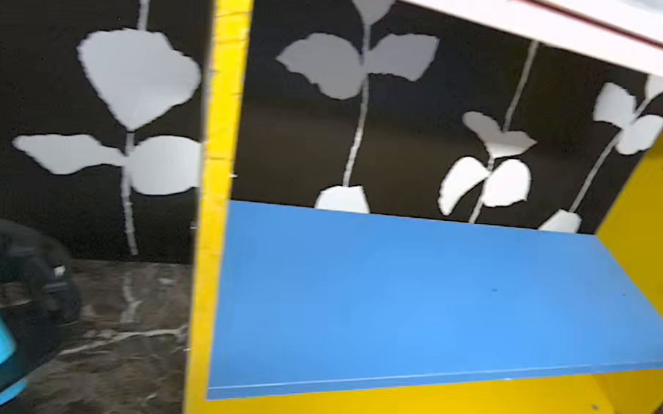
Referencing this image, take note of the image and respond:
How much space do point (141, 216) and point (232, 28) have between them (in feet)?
1.470

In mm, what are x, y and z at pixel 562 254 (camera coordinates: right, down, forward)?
(284, 54, 555)

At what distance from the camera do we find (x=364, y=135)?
0.608m

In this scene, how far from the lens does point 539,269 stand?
0.520 metres

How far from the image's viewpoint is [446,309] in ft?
1.438

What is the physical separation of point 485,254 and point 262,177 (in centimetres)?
28.1

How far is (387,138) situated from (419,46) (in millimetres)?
111

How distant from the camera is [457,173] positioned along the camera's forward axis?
657 millimetres

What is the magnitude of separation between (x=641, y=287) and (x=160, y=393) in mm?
531

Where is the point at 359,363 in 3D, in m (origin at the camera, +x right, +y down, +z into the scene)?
(0.023, 0.113, 0.374)

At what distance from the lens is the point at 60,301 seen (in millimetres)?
298

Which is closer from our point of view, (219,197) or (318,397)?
(219,197)

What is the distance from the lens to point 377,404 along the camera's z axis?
504 mm

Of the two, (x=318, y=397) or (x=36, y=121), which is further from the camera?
(x=36, y=121)

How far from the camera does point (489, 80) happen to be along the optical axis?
58.4 cm

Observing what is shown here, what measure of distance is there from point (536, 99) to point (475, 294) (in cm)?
28.4

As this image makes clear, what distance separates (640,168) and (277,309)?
0.459m

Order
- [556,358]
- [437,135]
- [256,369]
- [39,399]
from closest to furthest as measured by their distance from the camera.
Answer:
[256,369] → [556,358] → [39,399] → [437,135]

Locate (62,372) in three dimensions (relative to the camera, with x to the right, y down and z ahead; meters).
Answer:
(-0.232, 0.141, 0.491)

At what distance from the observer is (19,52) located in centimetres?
51.7

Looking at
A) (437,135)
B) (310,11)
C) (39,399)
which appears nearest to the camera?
(39,399)

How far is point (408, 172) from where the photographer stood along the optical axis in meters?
0.645

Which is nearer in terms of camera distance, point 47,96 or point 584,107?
point 47,96
